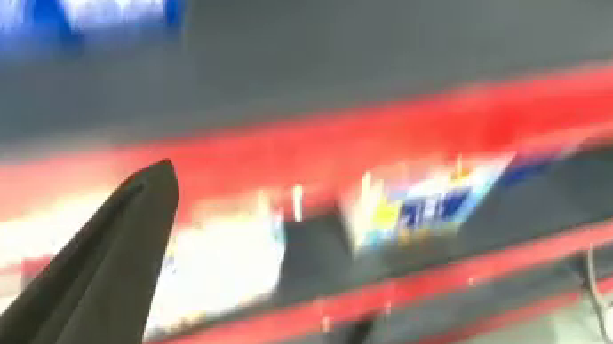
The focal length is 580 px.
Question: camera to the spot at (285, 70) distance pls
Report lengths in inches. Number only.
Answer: 10.8

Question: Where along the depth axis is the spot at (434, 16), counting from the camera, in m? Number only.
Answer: 0.295

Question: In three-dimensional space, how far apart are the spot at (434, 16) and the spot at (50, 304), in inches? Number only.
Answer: 9.8

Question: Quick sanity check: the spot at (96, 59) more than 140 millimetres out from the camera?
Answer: Yes.

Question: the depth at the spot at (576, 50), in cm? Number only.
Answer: 29.5

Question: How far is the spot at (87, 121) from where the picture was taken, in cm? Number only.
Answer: 25.7

